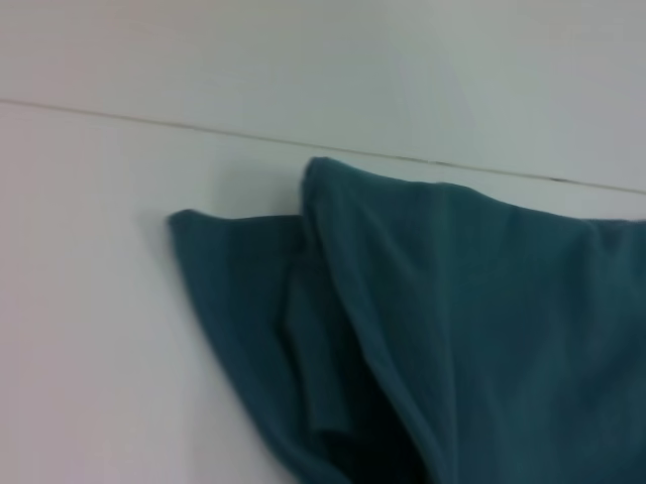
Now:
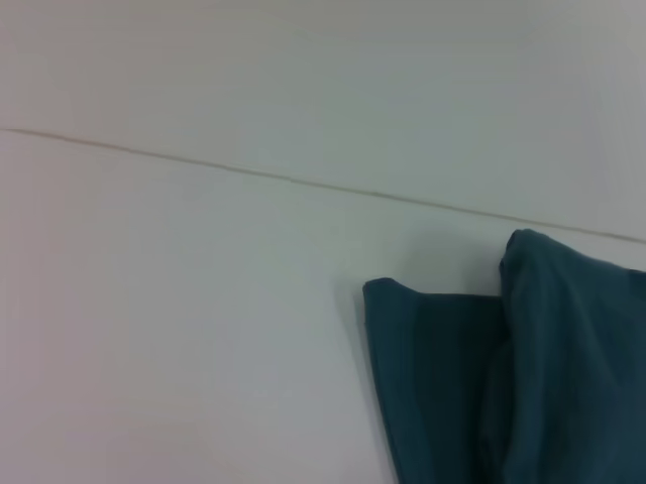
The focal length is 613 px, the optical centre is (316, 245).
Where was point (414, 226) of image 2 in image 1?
[222, 160]
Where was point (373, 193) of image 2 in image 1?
[181, 130]
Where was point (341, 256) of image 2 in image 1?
[149, 191]
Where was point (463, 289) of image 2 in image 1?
[269, 214]
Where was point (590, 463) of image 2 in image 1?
[379, 348]
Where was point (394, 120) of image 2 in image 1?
[199, 60]
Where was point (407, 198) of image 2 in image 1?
[214, 134]
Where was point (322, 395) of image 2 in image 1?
[134, 318]
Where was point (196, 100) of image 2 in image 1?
out of view
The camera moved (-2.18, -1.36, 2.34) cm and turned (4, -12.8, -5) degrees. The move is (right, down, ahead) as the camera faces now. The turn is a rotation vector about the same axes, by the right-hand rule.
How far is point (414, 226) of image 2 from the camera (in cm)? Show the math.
In image 1: (222, 160)
Lens distortion: small
With the camera's turn undone = (222, 160) rotated by (-4, 12.8, 5) degrees = (366, 202)
Disparity in x = 366 − 414 = -48 px
Pixels from centre = 366 − 316 = 50 px
Depth = (focal length × move right − pixels from centre × move ahead) ÷ disparity = (613 × (-2.18) − 50 × 2.34) ÷ (-48) = (-1336.34 − 117) ÷ (-48) = -1453.34 ÷ (-48) = 30.3 cm
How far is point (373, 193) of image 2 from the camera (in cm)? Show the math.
In image 1: (181, 130)
Lens distortion: small
With the camera's turn undone = (181, 130) rotated by (-4, 12.8, 5) degrees = (329, 171)
Disparity in x = 329 − 373 = -44 px
Pixels from centre = 329 − 316 = 13 px
Depth = (focal length × move right − pixels from centre × move ahead) ÷ disparity = (613 × (-2.18) − 13 × 2.34) ÷ (-44) = (-1336.34 − 30.42) ÷ (-44) = -1366.76 ÷ (-44) = 31.1 cm
